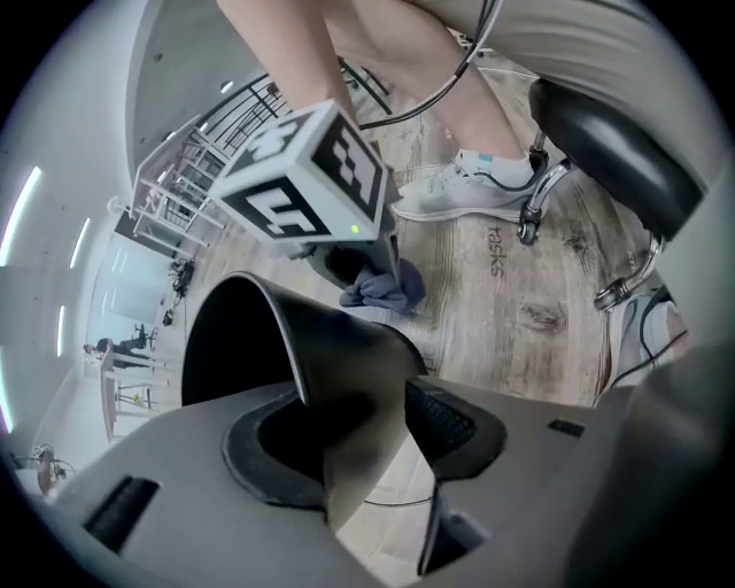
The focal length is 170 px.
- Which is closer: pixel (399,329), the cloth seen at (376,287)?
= cloth seen at (376,287)
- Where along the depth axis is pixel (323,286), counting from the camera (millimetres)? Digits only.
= 412
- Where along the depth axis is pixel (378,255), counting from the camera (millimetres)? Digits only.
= 161
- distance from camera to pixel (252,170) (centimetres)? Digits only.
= 6.0
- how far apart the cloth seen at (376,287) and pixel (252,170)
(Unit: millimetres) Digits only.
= 133
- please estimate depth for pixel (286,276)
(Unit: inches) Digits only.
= 19.5
